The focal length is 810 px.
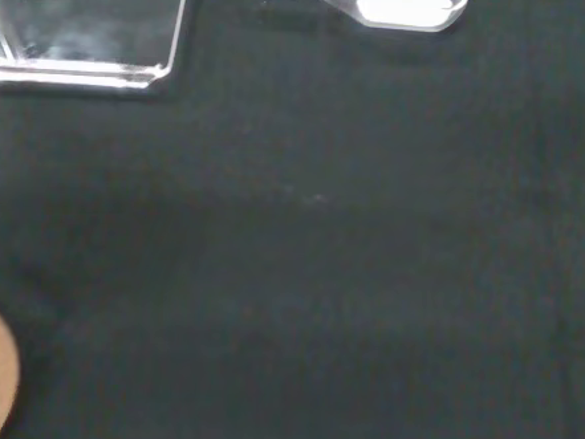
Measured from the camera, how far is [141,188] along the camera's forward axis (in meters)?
0.355

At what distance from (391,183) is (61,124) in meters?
0.153

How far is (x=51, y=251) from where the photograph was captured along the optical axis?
0.341m

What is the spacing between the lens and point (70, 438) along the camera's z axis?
302 mm

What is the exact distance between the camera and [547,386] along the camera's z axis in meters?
0.308

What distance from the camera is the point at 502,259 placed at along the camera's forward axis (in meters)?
0.336

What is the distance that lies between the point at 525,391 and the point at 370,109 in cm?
14.4

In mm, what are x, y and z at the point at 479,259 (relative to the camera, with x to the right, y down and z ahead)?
(77, 16, 336)

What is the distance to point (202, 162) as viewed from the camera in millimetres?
362

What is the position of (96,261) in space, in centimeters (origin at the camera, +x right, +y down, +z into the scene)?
(-8.1, 1.8, 33.8)

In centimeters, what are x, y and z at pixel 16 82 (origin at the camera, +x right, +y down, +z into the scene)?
(-13.0, -6.5, 38.4)

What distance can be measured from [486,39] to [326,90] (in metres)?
0.084

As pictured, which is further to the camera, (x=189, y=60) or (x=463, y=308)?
(x=189, y=60)

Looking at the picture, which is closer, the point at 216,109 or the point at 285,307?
the point at 285,307

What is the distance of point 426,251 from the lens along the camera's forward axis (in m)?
0.338

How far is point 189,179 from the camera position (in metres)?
0.358

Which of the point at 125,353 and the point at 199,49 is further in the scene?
the point at 199,49

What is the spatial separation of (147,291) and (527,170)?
17.2cm

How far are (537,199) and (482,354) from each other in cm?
7.7

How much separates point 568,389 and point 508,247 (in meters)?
0.062

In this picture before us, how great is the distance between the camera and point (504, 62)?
0.388 metres
